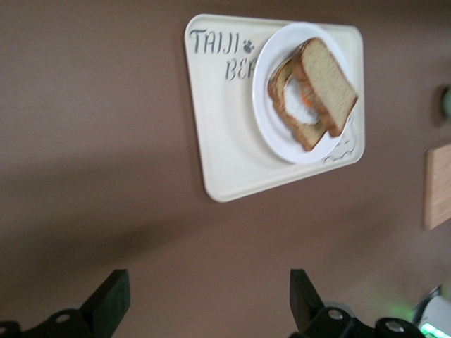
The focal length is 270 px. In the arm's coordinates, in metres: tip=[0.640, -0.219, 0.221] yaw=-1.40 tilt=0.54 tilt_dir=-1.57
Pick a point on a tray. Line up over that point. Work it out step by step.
Tray: pixel (223, 45)
Spot straight below the gripper: (133, 196)
Offset right in the image: about 0.144 m
Offset up in the image: about 0.204 m
Image right, in the arm's axes = (cos(yaw), sin(yaw)) = (cos(-1.40), sin(-1.40)) = (0.170, -0.985)
Image up, in the arm's axes = (-sin(yaw), cos(yaw)) = (0.985, 0.170)
Move = offset right * image right + offset up * image up = 0.144 * (0.170, -0.985) + 0.204 * (0.985, 0.170) = (0.225, -0.107) m
Target = tip + move = (0.640, -0.219) + (0.225, -0.107) = (0.865, -0.326) m
Length of the move = sqrt(0.225^2 + (-0.107)^2) = 0.249 m
Lined up to begin with (within 0.02 m)? 0.249 >= 0.02, so no
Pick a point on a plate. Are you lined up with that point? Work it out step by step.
Plate: pixel (280, 46)
Spot straight below the gripper: (133, 196)
Offset right in the image: about 0.235 m
Offset up in the image: about 0.208 m
Image right, in the arm's axes = (cos(yaw), sin(yaw)) = (cos(-1.40), sin(-1.40)) = (0.170, -0.985)
Image up, in the arm's axes = (-sin(yaw), cos(yaw)) = (0.985, 0.170)
Move = offset right * image right + offset up * image up = 0.235 * (0.170, -0.985) + 0.208 * (0.985, 0.170) = (0.245, -0.196) m
Target = tip + move = (0.640, -0.219) + (0.245, -0.196) = (0.885, -0.415) m
Length of the move = sqrt(0.245^2 + (-0.196)^2) = 0.314 m
Lined up (within 0.02 m)? 0.314 >= 0.02, so no
